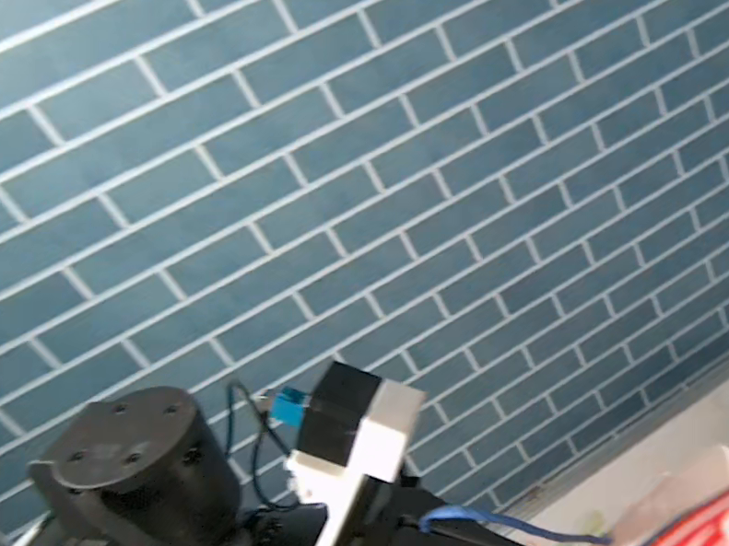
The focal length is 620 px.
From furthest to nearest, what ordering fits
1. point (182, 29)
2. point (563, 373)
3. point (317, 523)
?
point (563, 373), point (182, 29), point (317, 523)

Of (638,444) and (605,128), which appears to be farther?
(638,444)

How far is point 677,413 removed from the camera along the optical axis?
74.9 cm

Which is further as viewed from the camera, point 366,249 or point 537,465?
point 537,465

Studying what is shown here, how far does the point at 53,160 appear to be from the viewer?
662 millimetres

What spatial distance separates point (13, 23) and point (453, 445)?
59.5 centimetres

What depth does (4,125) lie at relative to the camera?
649 millimetres

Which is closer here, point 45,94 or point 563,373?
point 45,94

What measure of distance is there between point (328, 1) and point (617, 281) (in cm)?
45.9

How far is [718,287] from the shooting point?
2.578 feet

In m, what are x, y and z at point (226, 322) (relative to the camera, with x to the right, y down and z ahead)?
(-0.130, 0.048, 0.734)

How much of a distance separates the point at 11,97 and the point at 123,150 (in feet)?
0.276

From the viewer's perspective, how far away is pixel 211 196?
686 mm

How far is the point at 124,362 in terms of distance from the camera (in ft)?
2.427

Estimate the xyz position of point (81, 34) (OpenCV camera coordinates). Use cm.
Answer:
(-22.3, -18.9, 62.7)

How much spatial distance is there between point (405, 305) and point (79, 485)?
457mm

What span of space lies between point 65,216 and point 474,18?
41.8cm

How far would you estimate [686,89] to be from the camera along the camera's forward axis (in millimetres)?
683

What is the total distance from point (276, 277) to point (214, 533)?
1.292 feet

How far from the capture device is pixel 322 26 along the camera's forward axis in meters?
0.635

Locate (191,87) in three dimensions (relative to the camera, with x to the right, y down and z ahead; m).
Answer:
(-0.145, -0.160, 0.647)

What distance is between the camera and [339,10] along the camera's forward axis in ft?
2.070

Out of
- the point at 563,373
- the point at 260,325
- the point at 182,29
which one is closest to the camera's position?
the point at 182,29
